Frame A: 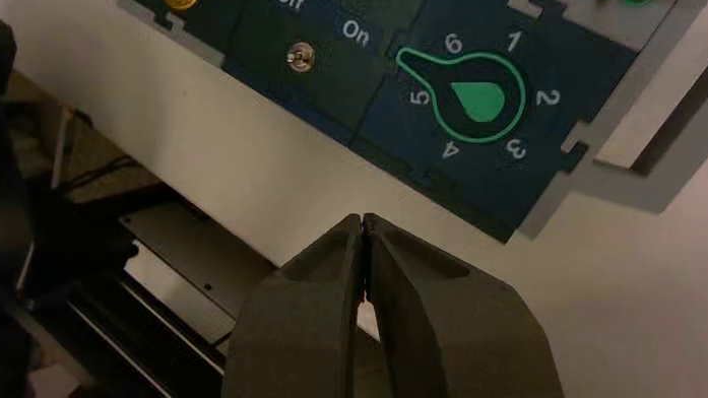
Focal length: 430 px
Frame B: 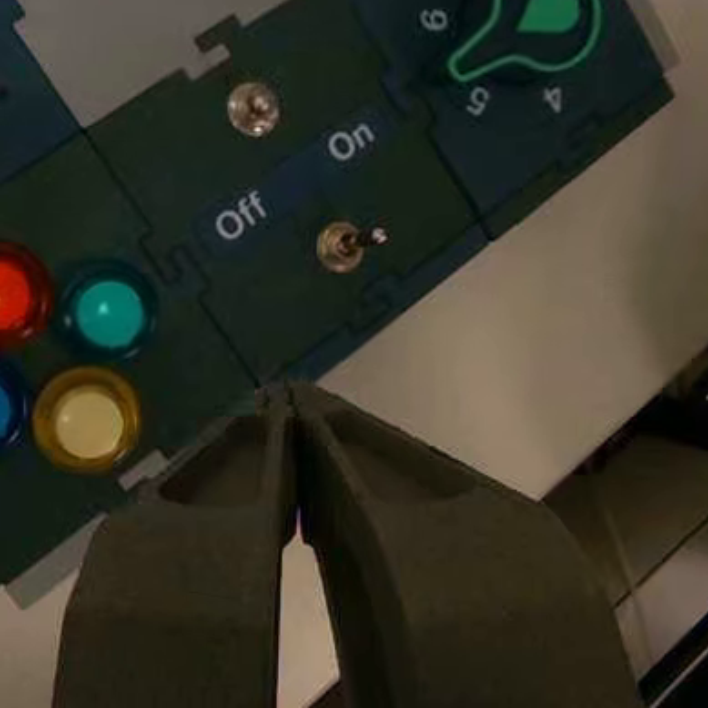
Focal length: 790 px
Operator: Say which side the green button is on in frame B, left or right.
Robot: Left.
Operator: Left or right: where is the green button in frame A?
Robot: Right.
